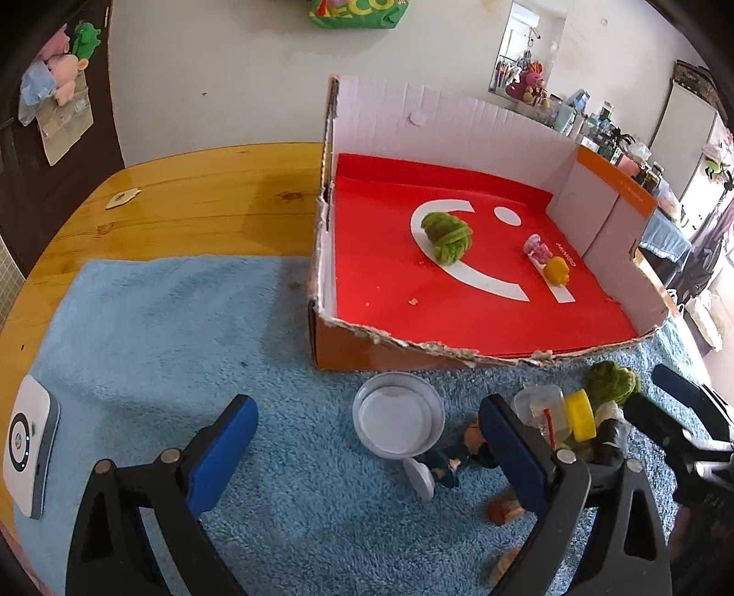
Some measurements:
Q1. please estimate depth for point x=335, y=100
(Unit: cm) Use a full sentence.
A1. From the viewpoint of this photo, point x=335, y=100 is 10.9 centimeters away.

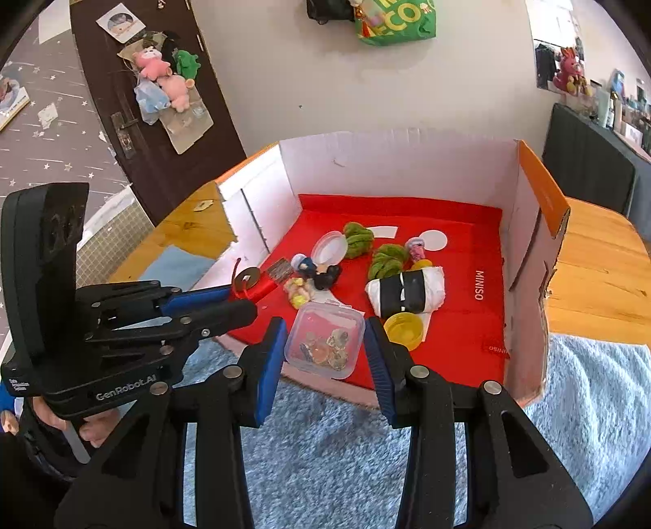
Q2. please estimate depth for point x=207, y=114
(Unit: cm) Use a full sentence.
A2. From the viewpoint of this photo, point x=207, y=114 is 122.4 centimeters away.

